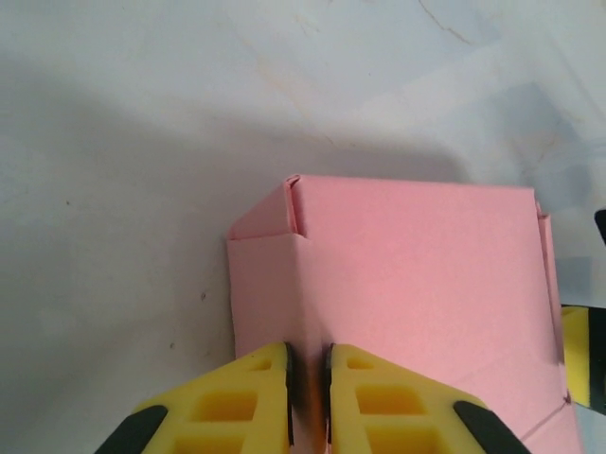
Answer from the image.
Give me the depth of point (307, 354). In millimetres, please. 87 millimetres
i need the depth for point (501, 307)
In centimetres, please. 14.2 centimetres
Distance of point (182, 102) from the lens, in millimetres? 115 millimetres
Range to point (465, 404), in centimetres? 6.2 centimetres
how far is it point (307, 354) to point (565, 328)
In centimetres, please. 20.4 centimetres
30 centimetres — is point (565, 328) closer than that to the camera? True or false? True
